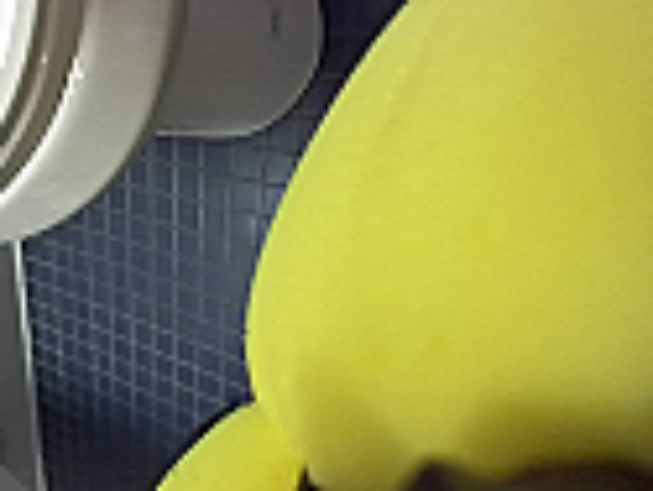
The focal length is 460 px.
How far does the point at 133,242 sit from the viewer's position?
2.675 feet

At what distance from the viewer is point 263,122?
628mm

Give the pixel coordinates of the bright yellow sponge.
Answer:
[519, 263]

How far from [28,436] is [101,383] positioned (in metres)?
0.339

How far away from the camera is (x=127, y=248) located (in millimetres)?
824

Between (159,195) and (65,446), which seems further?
(65,446)

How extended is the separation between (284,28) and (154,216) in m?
0.404

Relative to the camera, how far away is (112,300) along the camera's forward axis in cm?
87.5

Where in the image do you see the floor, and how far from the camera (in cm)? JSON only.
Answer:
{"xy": [138, 316], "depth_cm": 85.9}

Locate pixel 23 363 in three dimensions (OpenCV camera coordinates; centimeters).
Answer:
(-71.7, 27.8, 102.1)

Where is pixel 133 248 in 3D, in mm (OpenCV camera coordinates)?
(-358, 5, 819)

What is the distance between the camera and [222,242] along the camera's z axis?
742 mm

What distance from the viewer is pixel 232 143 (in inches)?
27.16

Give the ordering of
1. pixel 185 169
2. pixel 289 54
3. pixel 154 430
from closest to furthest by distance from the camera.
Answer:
pixel 289 54, pixel 185 169, pixel 154 430

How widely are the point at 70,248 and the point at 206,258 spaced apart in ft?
1.105

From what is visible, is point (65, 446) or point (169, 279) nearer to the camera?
point (169, 279)

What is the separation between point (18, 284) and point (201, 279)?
503 mm

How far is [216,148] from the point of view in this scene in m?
0.702

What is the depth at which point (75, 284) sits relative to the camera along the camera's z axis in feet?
2.962
